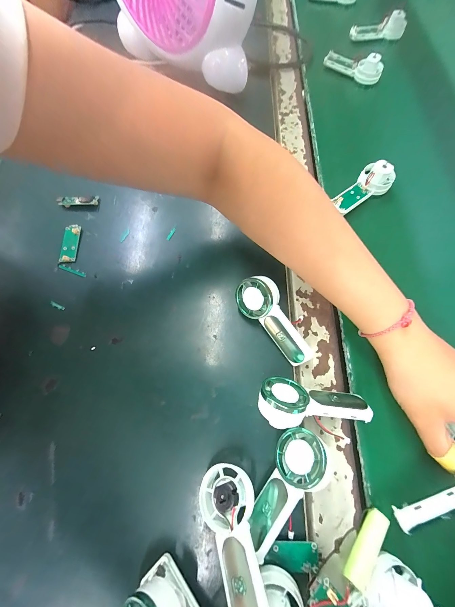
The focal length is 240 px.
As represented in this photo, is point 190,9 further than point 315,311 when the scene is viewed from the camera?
Yes

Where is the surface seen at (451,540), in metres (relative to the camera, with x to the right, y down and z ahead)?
(0.177, 0.187, 0.191)

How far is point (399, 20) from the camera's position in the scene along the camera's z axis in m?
0.388

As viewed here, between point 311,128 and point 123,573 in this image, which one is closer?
point 123,573

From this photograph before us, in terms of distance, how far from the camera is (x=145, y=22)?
0.352 metres

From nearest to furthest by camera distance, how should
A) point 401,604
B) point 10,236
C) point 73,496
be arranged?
point 401,604 → point 73,496 → point 10,236

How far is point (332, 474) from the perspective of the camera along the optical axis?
0.200m

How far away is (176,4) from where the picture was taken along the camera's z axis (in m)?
0.315

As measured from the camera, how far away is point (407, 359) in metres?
0.187

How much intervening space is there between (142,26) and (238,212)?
394mm

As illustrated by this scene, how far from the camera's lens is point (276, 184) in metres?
0.179

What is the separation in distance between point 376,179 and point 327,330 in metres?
0.197

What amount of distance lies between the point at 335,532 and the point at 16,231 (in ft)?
1.518

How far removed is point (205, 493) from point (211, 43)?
0.531 m

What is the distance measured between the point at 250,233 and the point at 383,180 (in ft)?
0.654

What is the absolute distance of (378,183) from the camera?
0.293 meters

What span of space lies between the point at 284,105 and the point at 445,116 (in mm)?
257

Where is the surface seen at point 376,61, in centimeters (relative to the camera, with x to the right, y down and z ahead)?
(22.1, -35.9, 35.9)

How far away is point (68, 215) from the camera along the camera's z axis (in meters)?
0.317

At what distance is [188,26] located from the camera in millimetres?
333

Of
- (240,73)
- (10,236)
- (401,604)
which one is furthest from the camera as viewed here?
(240,73)

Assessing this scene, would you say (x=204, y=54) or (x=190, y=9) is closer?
(x=190, y=9)

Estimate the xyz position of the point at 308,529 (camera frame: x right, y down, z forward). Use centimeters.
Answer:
(6.3, 17.5, 18.7)
